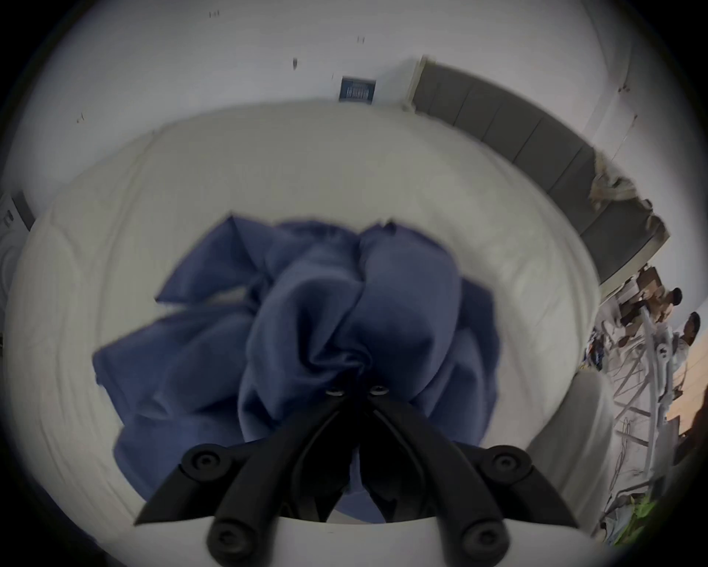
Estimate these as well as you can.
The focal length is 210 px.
Which one is farther, camera-wise: the surface at x=297, y=419 or the surface at x=278, y=137? Answer in a sentence.

It would be the surface at x=278, y=137.

the depth at the surface at x=398, y=161? No need to be exact. Tell me briefly.

About 37 cm from the camera.

how far is the surface at x=212, y=176 from the surface at x=270, y=401 in real life
No need to be exact. Tell me briefly.

Straight line: 34 cm.

Estimate the real-world distance between the surface at x=243, y=224 and the surface at x=278, y=137. No need to be exact. Tell me briefly.

Straight line: 33 cm.

distance camera the surface at x=473, y=220
No need to be exact. Tell me briefly.

Roughly 32 cm from the viewpoint.

Which is closest to the camera between the surface at x=270, y=401 and the surface at x=212, y=176? Tell me briefly.

Looks like the surface at x=270, y=401.

Checking: how far is the surface at x=297, y=419 from the surface at x=398, y=161? No need to be exact. Tell me briefly.

Roughly 44 cm in a straight line.

